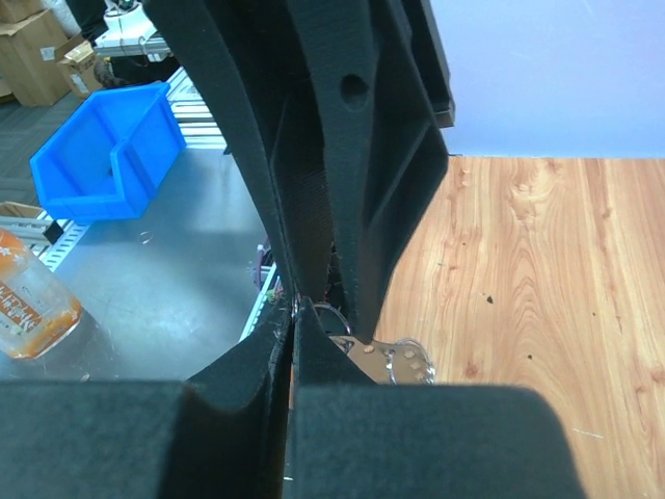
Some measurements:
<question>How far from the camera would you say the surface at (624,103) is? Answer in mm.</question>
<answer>621</answer>
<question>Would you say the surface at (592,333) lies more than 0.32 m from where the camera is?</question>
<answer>Yes.</answer>
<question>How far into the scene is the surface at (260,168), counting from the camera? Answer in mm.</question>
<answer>141</answer>
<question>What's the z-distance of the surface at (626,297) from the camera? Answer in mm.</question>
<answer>469</answer>
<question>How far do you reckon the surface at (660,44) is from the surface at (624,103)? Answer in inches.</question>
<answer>3.2</answer>
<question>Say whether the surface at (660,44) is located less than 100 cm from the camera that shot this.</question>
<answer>Yes.</answer>
